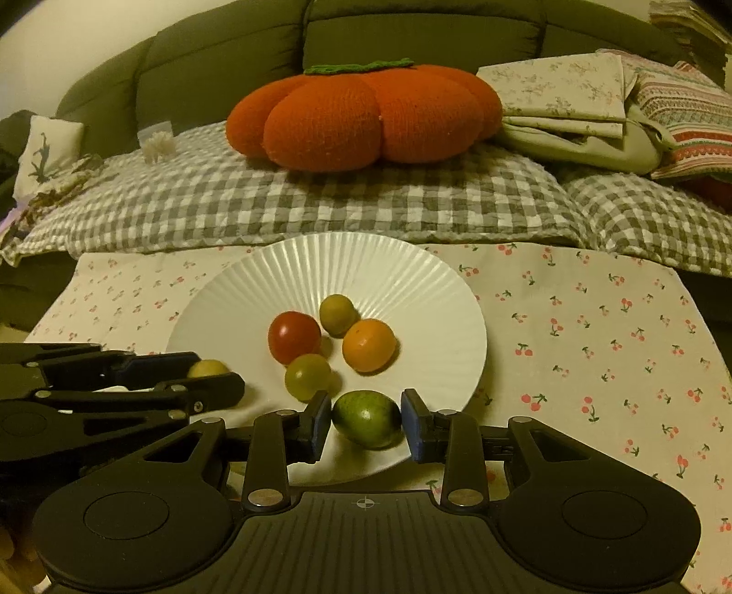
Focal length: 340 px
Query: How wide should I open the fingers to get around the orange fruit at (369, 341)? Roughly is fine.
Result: Maybe 36 millimetres.
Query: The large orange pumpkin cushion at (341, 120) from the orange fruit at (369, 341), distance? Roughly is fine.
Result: About 219 millimetres apart.
